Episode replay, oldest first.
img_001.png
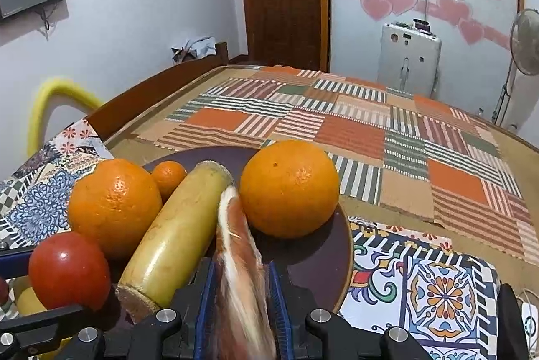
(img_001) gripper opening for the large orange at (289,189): 60 mm
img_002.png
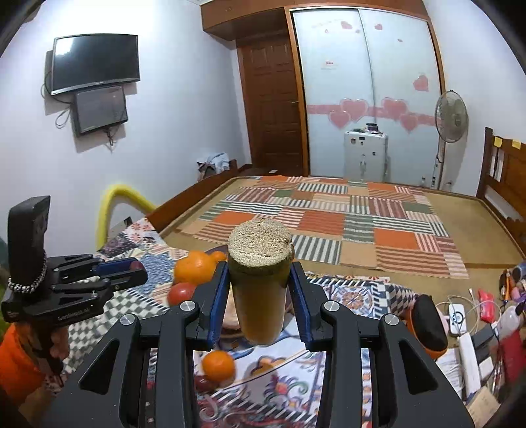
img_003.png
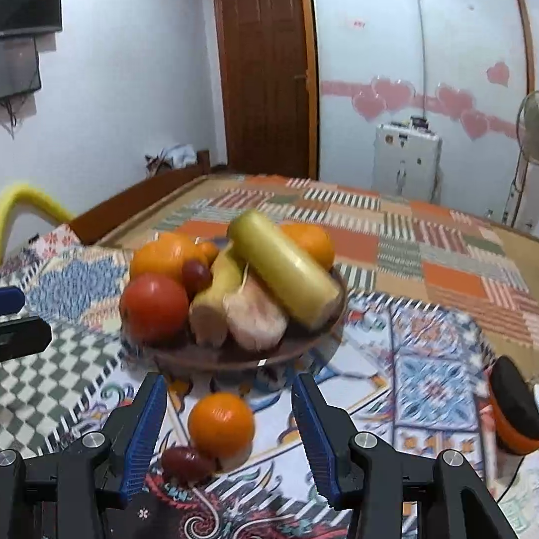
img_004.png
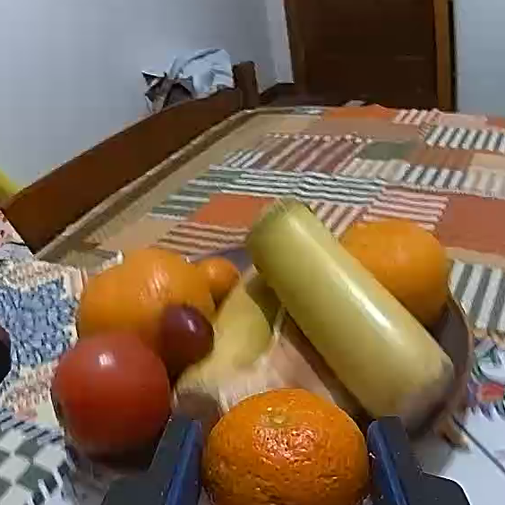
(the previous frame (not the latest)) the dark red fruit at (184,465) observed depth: 146 mm
